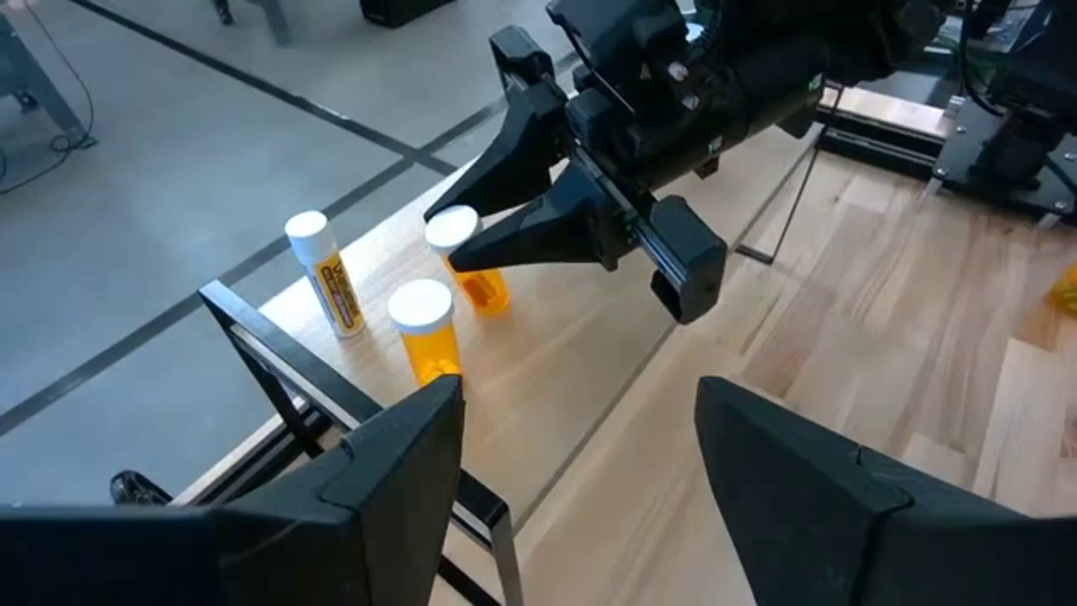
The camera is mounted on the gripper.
how wide would u say the white cap at (421, 302) is
Tell me briefly.
Somewhere near 2.7 cm.
what is distance of the white cap at (421, 302) to the camera
Tell me briefly.
Its depth is about 22.8 cm.
what depth is the labelled bottle at (308, 229) at
Tell me briefly.
Approximately 24.7 cm.
